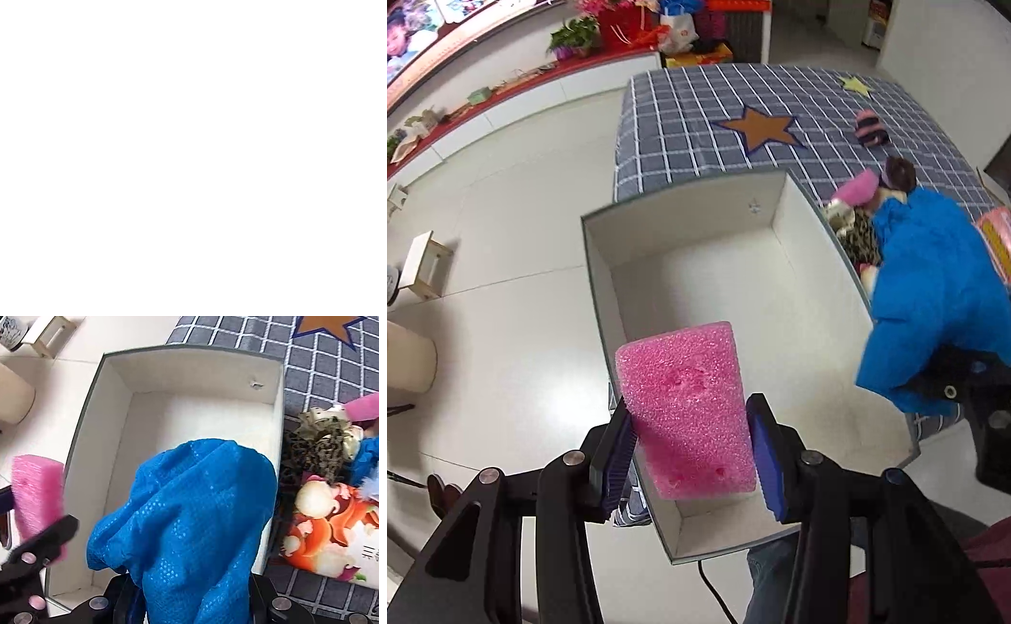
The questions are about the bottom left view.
**camera to the crumpled blue cloth near [193, 550] distance pls
I need it in cm. Format: JSON**
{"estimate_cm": 7.8}

**Please report the distance between the lens and the point at [108, 408]. I need it in cm. Format: JSON**
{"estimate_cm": 30.2}

**Estimate the true distance between the crumpled blue cloth near [193, 550] and the printed packet near [348, 537]. I need it in cm. Format: JSON**
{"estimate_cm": 19.1}

**checking depth order, the point at [151, 488] or the printed packet near [348, 537] nearer the camera? Format: JSON**
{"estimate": "point at [151, 488]"}

**Taking 200 cm as the threshold, is the point at [22, 374] beyond it from the camera? Format: JSON**
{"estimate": false}

**What's the camera depth reading for the point at [343, 596] (cm)? Format: JSON**
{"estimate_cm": 23.4}

